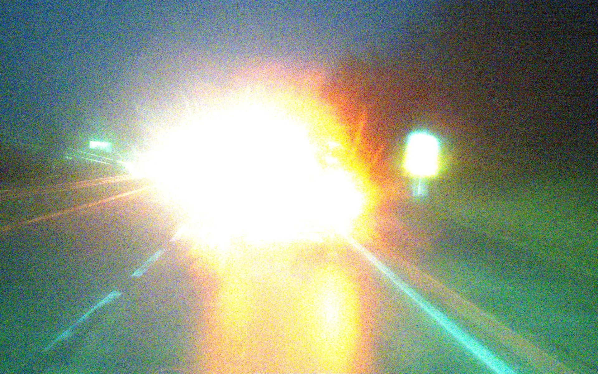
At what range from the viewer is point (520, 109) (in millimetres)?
39378

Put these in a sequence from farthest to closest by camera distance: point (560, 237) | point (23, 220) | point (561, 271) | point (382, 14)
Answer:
point (382, 14) → point (23, 220) → point (560, 237) → point (561, 271)

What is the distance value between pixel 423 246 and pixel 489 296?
28798 millimetres

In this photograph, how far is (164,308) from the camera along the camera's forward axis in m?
11.0

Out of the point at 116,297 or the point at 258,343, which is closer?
the point at 258,343

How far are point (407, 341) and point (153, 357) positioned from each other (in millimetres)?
2363

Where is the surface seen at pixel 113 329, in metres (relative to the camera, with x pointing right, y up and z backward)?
(-1.64, -1.30, -9.52)

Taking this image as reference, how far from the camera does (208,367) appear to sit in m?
8.02

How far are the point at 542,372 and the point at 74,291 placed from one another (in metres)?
6.30

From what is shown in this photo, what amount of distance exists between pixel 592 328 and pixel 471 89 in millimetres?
30952

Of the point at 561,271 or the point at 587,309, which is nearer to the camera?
the point at 587,309

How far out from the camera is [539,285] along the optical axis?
40.5ft

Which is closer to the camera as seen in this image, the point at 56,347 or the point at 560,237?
the point at 56,347

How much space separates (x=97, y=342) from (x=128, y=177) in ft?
150

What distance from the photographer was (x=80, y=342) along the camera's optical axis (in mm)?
8853

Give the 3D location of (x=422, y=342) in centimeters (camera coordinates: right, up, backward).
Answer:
(107, -135, -912)

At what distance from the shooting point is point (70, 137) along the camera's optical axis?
3561cm

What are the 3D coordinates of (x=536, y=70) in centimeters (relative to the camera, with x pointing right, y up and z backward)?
(820, 384, -3658)

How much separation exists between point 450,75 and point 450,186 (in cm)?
410

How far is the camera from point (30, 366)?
786 centimetres

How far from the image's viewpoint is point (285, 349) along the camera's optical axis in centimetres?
866

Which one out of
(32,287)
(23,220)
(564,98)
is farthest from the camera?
(564,98)

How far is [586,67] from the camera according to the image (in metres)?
30.1
